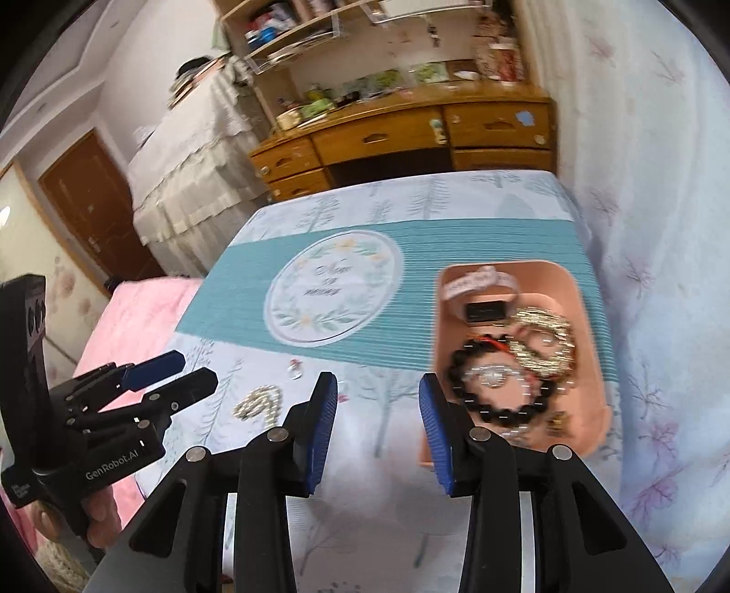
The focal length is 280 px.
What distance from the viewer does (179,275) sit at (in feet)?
6.309

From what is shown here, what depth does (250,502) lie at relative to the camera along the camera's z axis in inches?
1.96

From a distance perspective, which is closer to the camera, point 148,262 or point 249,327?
point 249,327

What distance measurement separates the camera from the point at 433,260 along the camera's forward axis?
1.105 ft

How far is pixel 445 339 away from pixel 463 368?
30mm

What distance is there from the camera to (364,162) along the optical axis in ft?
3.085

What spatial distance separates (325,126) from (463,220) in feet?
2.599

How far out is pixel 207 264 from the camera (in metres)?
1.608

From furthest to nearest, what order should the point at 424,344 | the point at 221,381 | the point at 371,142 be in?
1. the point at 371,142
2. the point at 221,381
3. the point at 424,344

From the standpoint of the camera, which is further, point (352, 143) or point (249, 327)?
point (352, 143)

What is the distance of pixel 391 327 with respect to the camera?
0.295 m

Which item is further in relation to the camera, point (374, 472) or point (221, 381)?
point (221, 381)

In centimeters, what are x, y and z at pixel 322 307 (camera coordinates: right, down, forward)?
(-6.7, -0.8, 34.6)

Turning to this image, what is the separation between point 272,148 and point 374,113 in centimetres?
47.3

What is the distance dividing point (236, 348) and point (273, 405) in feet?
0.404

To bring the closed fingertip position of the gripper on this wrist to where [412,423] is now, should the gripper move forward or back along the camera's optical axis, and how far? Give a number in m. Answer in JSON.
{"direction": "forward", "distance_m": 0.097}

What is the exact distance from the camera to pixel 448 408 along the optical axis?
9.6 centimetres

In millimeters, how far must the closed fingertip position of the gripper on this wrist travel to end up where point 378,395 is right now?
129

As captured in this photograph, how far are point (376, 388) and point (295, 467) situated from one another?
19.4 centimetres

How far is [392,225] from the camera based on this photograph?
407 millimetres

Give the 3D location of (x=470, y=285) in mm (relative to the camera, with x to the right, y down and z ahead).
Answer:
(80, -24, 229)

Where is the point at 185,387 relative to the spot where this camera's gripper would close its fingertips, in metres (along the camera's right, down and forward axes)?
(-0.117, 0.008, 0.008)

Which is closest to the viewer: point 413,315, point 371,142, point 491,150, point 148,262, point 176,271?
point 413,315

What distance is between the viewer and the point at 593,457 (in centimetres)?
15.1

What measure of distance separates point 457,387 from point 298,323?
0.214 m

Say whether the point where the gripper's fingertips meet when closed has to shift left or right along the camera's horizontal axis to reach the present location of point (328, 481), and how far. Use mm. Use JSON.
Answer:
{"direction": "left", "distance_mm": 44}

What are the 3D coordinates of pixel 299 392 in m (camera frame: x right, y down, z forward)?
(-0.082, 0.083, 0.281)
